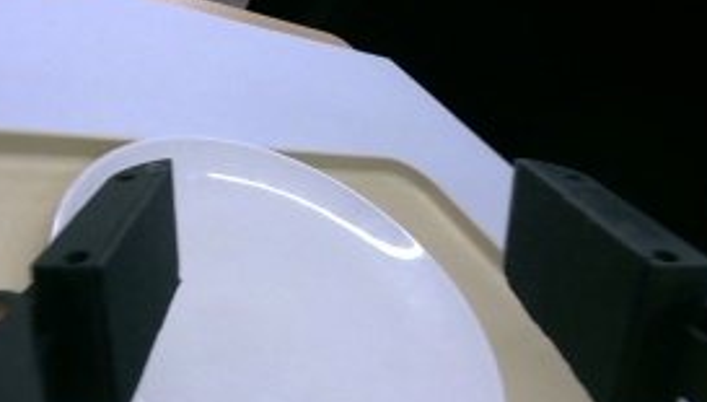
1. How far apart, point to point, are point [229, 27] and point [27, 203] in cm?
32.5 cm
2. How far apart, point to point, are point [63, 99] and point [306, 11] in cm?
125.9 cm
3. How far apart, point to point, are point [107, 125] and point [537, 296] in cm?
25.7 cm
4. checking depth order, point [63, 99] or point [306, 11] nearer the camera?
point [63, 99]
